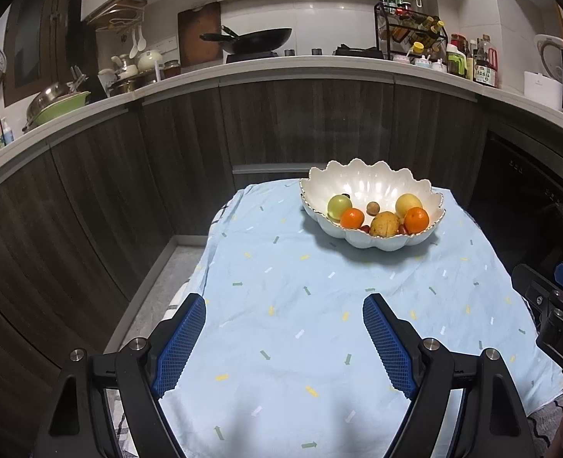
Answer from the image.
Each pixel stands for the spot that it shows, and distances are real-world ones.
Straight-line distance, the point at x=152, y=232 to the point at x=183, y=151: 39 centimetres.
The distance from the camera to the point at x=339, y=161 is 81 centimetres.
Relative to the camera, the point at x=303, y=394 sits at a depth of 20 centimetres.
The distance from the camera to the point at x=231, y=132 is 79 centimetres.
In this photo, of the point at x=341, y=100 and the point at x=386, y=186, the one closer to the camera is the point at x=386, y=186.
